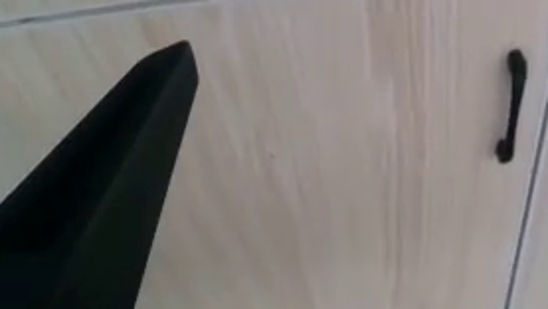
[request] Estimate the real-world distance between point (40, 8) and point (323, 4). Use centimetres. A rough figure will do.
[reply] 18
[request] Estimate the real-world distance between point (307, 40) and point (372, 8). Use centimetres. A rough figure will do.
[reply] 6
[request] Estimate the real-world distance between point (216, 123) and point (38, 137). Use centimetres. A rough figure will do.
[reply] 14
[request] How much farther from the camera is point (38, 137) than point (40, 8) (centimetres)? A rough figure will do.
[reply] 12
